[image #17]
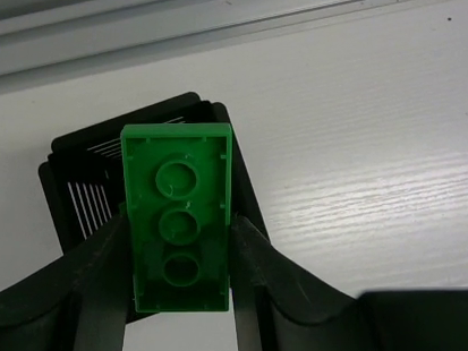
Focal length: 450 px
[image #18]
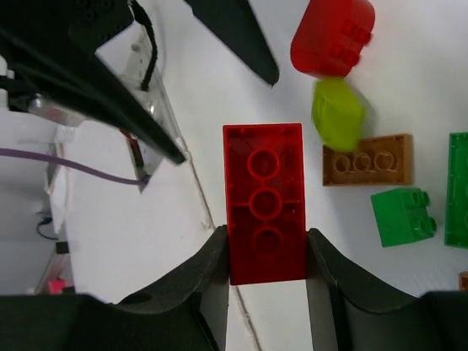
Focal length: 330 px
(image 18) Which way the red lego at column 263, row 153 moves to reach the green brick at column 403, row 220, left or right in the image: right.
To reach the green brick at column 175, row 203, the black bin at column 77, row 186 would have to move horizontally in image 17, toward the right.
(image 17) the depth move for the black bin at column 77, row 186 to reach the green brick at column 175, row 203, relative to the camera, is closer
